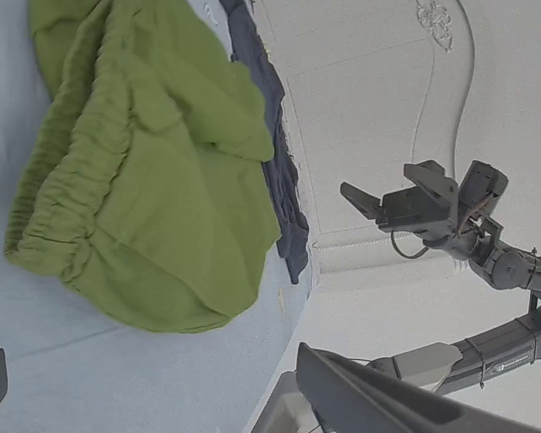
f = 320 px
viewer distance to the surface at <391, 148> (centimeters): 93.8
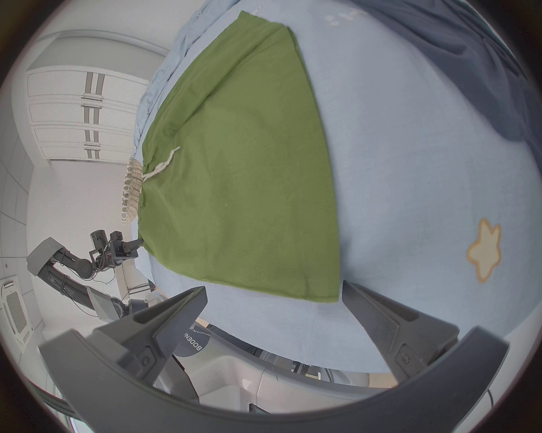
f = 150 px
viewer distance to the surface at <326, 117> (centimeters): 8.9
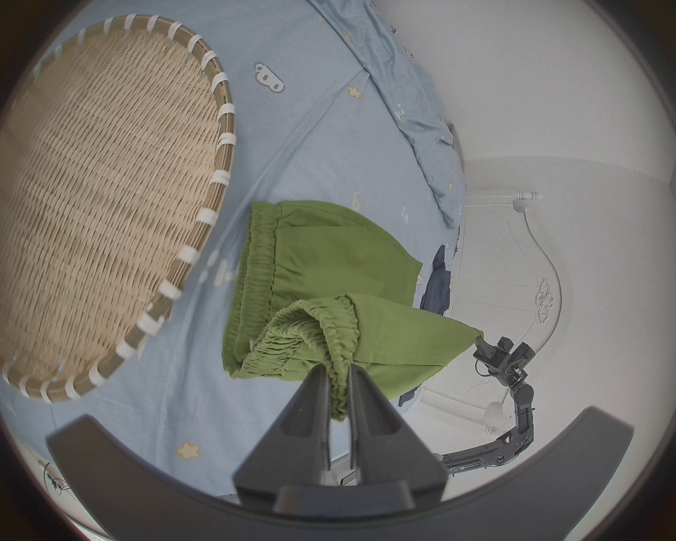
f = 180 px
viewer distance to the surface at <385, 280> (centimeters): 37.1
